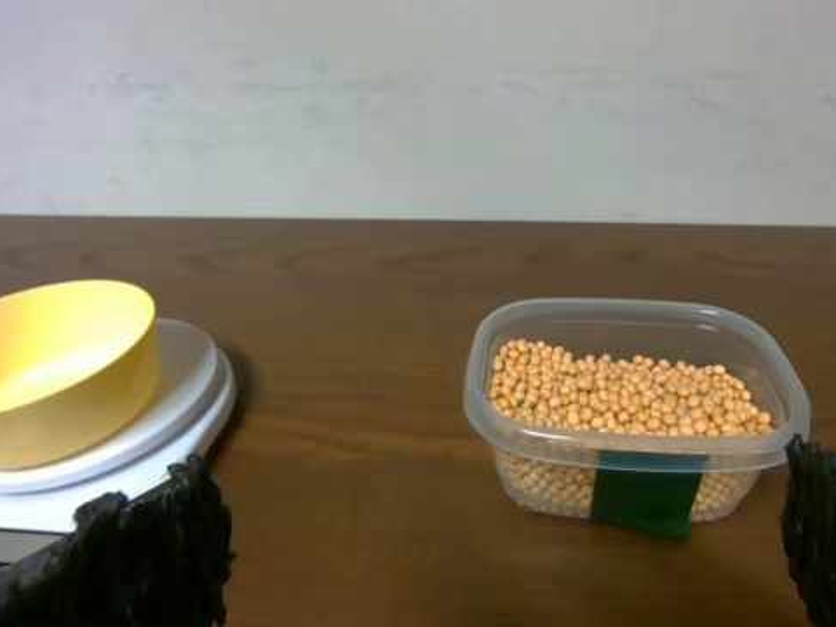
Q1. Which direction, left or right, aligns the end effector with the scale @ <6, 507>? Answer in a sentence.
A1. That's left.

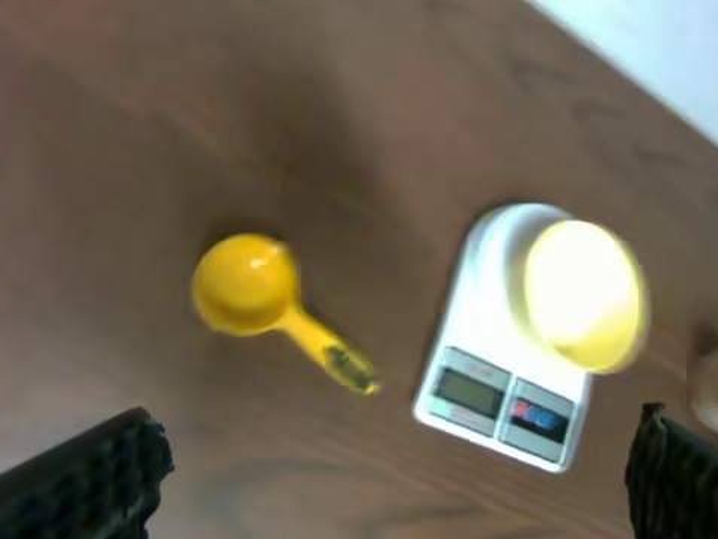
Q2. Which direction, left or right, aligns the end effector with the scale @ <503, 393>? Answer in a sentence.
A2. That's right.

